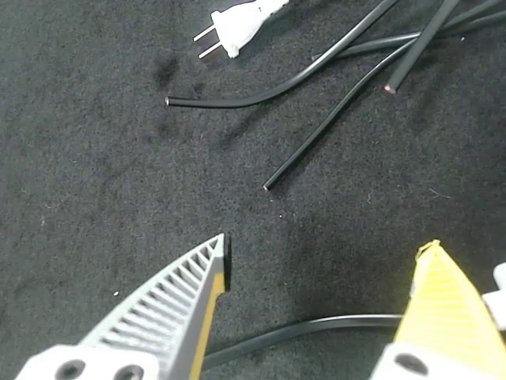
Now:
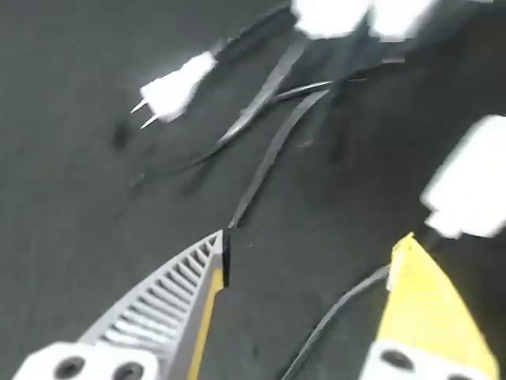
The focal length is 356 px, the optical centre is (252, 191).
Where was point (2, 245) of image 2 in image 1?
[22, 166]
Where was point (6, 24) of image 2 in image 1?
out of view
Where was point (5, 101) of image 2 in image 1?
[69, 28]
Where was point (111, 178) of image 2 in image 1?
[149, 115]
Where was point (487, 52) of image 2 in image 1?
out of view
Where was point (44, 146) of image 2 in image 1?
[93, 74]
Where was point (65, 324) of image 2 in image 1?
[55, 261]
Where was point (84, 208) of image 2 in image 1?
[112, 142]
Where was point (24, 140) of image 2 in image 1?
[76, 66]
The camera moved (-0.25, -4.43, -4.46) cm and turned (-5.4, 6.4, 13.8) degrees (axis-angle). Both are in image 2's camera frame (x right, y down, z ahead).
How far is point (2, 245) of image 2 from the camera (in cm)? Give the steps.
In image 1: (22, 166)
Lens distortion: small
With the camera's turn undone = (22, 166) rotated by (5.4, -6.4, -13.8) degrees = (-43, 195)
Shift in y = 195 − 245 = -50 px
Pixels from centre = 195 − 191 = 4 px
Depth = (focal length × move down − pixels from centre × move ahead) / shift = (356 × (-4.43) − 4 × (-4.46)) / (-50) = (-1577.08 − (-17.84)) / (-50) = -1559.24 / (-50) = 31.2 cm
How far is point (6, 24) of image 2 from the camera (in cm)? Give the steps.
In image 1: out of view, so can't triangulate
Depth ≈ 33.5 cm
